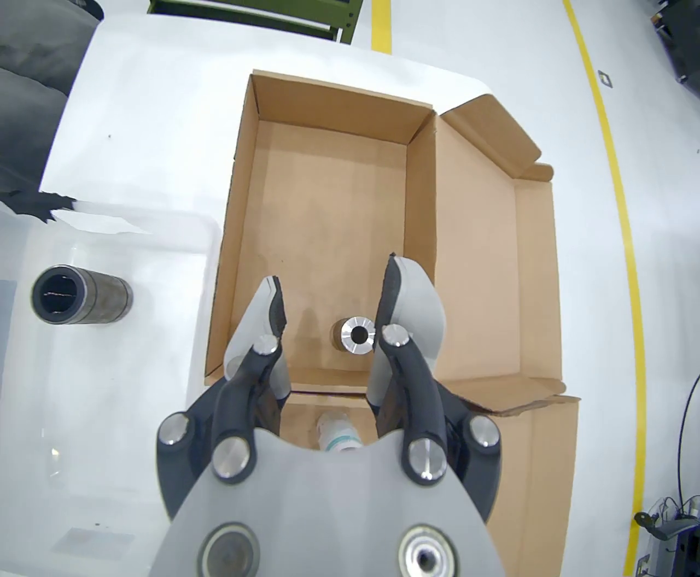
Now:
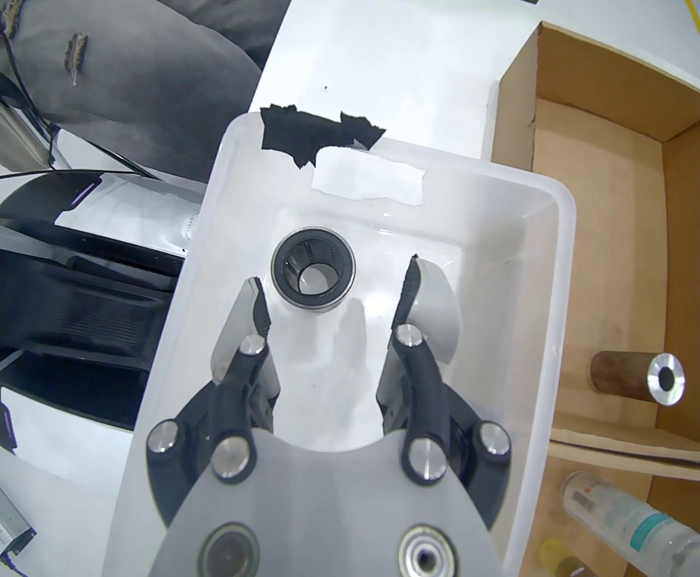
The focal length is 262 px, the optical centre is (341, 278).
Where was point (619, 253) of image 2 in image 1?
[358, 242]
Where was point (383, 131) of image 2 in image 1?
[70, 200]
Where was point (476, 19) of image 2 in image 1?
[244, 57]
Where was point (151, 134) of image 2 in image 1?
out of view
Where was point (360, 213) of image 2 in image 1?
[131, 240]
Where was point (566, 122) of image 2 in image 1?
[316, 141]
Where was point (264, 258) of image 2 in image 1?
hidden
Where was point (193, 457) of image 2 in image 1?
on the gripper
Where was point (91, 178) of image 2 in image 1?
out of view
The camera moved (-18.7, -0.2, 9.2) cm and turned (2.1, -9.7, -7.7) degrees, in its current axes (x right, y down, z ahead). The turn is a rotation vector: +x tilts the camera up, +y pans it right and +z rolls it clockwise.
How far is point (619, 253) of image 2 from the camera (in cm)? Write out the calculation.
Same point in image 1: (358, 242)
Lens distortion: too large to triangulate
Depth by eye ~ 22.9 cm
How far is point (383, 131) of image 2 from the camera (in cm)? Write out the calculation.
Same point in image 1: (70, 200)
Lens distortion: too large to triangulate
Depth by eye ~ 13.3 cm
